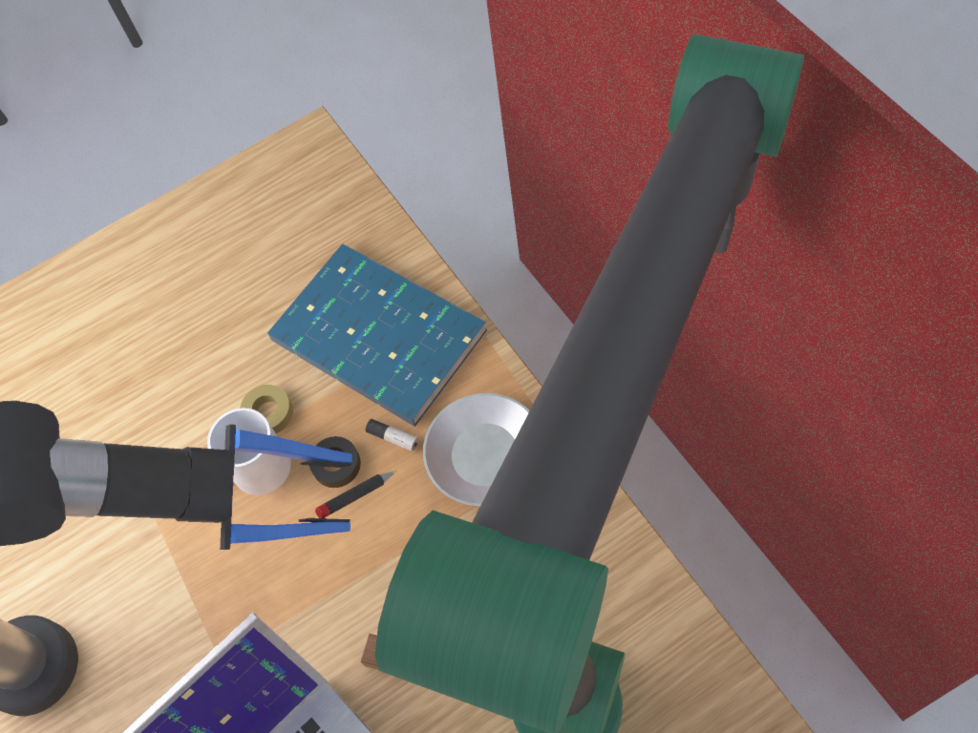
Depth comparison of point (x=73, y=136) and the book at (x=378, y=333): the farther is point (x=73, y=136).
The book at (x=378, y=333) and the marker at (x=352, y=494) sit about 38 cm from each other.
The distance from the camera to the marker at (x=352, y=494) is 101 cm.
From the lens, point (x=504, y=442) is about 128 cm away.
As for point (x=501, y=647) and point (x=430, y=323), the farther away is point (x=430, y=323).
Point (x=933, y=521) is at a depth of 128 cm.
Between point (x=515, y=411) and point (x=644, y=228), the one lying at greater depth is point (x=515, y=411).
